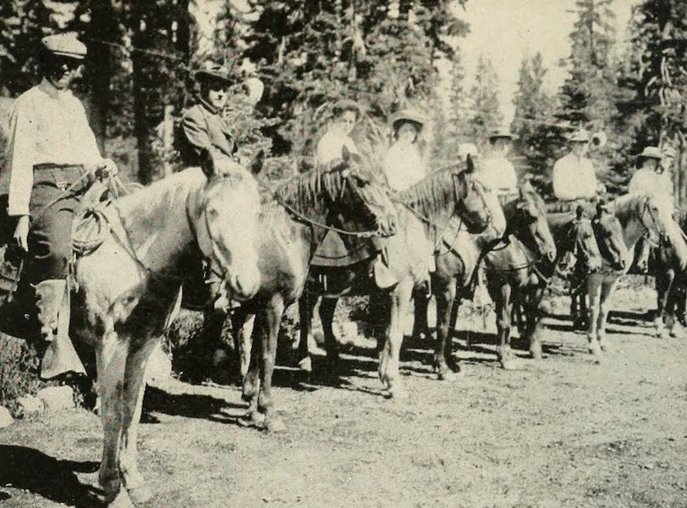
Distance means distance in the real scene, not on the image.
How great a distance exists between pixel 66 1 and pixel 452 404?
62.1ft

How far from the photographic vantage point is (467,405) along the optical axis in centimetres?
877

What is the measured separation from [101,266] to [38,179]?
36.1 inches

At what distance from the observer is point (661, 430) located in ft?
25.4

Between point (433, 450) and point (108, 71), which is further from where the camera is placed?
point (108, 71)

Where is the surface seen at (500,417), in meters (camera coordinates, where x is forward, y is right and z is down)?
(8.23, 1.80, 1.88)

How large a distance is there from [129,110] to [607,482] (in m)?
28.1

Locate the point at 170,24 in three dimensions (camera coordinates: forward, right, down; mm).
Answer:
(22812, -5510, -7288)

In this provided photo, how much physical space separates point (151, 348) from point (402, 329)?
4688 mm

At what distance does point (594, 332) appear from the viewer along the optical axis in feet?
40.9

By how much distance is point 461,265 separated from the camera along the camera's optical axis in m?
10.0

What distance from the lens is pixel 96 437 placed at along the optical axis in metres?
6.98

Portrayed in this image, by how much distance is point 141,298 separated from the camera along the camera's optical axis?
15.6 ft

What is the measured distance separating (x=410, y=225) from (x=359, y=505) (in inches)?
175

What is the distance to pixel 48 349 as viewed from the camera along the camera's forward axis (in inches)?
206

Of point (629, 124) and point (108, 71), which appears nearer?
point (108, 71)

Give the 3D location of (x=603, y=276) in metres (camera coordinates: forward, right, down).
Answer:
(12.41, 4.51, 0.39)

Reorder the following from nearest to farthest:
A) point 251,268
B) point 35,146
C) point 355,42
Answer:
point 251,268, point 35,146, point 355,42

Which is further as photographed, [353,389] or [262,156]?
[353,389]

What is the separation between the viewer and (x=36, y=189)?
5.15 metres

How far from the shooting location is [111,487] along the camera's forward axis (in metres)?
4.89

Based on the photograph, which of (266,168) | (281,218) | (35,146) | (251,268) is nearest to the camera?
(251,268)

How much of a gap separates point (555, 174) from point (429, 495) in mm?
8524
